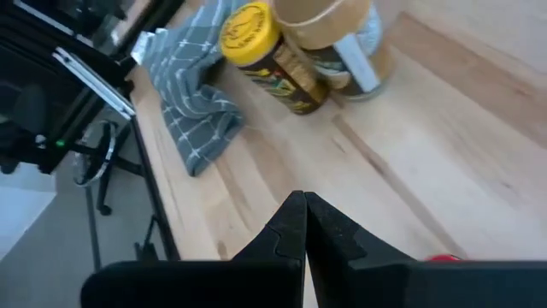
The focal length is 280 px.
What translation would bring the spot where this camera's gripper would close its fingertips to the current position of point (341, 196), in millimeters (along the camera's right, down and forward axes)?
(43, 17, 129)

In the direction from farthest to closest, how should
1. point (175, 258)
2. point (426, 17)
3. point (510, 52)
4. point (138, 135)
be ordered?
1. point (138, 135)
2. point (175, 258)
3. point (426, 17)
4. point (510, 52)

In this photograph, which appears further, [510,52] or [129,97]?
[129,97]

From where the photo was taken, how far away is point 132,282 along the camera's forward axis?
3.5 cm

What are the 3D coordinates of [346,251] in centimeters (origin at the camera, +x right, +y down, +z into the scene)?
(1.5, 2.1, 6.1)

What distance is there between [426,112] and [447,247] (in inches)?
4.05

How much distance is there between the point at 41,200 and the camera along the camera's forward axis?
2336 mm

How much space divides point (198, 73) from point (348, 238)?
10.49 inches

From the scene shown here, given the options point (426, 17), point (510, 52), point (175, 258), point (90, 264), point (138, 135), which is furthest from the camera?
point (90, 264)

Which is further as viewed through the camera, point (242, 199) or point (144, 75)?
point (144, 75)

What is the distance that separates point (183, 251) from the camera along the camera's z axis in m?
0.32

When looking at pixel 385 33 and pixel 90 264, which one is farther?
pixel 90 264

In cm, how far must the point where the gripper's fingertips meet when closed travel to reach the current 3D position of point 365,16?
13.2

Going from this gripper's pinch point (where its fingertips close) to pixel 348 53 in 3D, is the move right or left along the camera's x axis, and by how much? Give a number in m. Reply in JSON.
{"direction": "right", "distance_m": 0.037}

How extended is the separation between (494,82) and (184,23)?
0.38 meters

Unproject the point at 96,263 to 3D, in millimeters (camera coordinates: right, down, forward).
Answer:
(-1135, 675, 1700)

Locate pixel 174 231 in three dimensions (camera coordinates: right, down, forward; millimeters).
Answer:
(-127, 93, 336)

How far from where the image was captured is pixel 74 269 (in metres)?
1.82

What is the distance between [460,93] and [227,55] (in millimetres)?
179

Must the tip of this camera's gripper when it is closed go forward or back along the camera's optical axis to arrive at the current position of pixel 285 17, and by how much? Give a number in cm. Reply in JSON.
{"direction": "forward", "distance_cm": 6.8}

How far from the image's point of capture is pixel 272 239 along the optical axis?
6.6cm

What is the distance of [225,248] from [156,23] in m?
0.43

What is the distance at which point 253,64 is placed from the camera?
20.1 centimetres

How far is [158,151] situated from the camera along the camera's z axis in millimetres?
403

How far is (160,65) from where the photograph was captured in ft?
1.29

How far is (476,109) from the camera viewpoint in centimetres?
20.2

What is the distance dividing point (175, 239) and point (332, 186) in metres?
0.21
